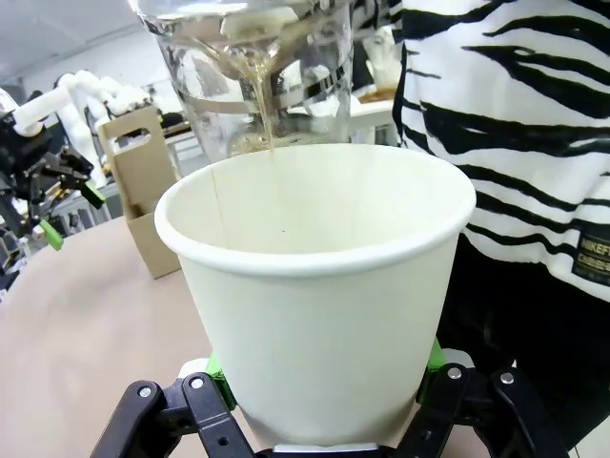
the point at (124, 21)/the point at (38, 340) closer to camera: The point at (38, 340).
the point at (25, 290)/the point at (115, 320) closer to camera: The point at (115, 320).
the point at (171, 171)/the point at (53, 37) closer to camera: The point at (171, 171).
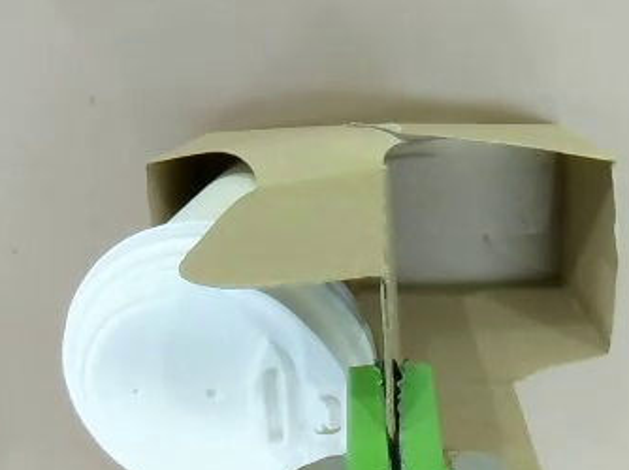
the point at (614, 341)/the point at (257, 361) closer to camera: The point at (257, 361).
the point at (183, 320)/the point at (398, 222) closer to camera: The point at (183, 320).
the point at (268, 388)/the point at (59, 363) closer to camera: The point at (268, 388).
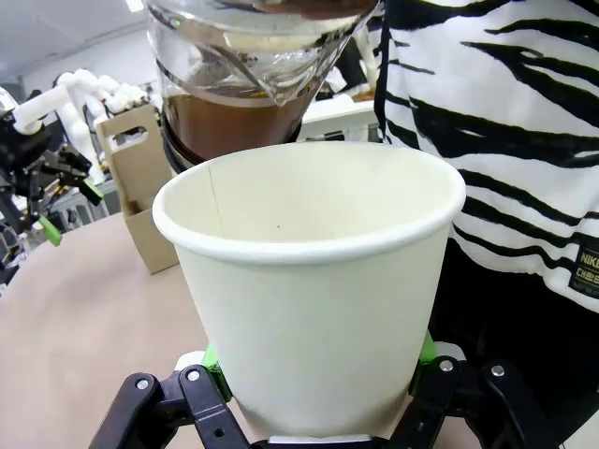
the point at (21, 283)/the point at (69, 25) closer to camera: The point at (21, 283).
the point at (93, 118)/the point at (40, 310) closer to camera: The point at (40, 310).
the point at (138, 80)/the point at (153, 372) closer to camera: The point at (153, 372).
